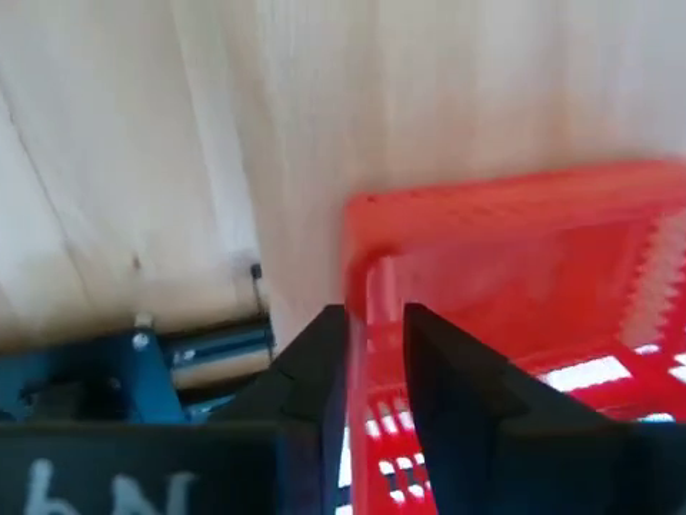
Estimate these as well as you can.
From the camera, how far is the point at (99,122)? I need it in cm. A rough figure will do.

It's roughly 26cm from the lens.

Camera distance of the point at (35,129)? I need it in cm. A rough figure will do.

25cm.

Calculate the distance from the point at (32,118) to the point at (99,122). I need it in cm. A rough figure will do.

I get 3cm.

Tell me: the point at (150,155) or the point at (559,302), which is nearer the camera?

The nearer one is the point at (559,302).

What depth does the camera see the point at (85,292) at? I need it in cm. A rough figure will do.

I'd estimate 30cm.

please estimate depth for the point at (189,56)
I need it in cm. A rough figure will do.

Somewhere near 26cm.

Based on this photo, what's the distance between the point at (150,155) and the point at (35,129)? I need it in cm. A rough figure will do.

Close to 6cm.

